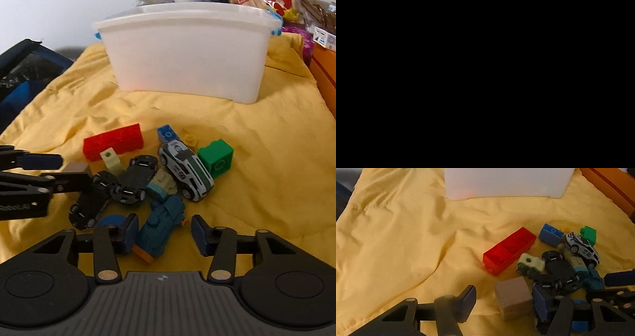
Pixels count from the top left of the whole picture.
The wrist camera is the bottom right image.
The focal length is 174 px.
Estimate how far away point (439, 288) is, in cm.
17.0
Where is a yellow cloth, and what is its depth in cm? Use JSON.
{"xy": [399, 223], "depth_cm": 21.5}
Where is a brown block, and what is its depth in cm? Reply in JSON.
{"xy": [513, 298], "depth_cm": 14.9}
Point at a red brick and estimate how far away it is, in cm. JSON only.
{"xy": [509, 250], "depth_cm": 19.6}
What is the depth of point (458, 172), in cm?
24.3
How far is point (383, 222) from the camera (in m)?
0.21
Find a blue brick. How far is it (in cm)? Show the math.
Position in the image: (551, 234)
Endpoints: (540, 230), (561, 241)
Apparent size = √((561 - 540)² + (241 - 230)²) = 24 px
Real size ≈ 3.2 cm
Distance = focal length · real size / apparent size = 174 · 3.2 / 24 = 23.2 cm
